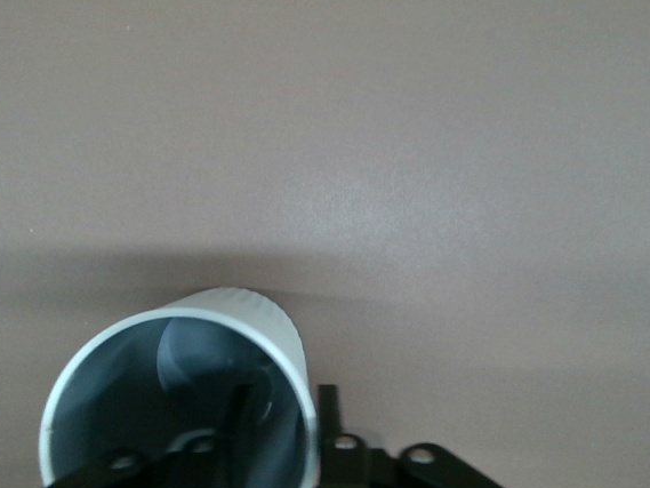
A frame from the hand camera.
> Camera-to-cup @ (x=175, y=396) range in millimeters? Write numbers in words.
Two hundred two millimetres.
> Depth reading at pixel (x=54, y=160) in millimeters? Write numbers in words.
Two hundred ten millimetres.
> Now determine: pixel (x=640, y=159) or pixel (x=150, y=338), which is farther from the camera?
Pixel (x=640, y=159).
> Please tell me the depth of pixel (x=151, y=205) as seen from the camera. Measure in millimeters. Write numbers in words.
Two hundred thirteen millimetres.
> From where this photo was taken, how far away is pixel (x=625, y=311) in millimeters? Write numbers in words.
Two hundred twenty-six millimetres.
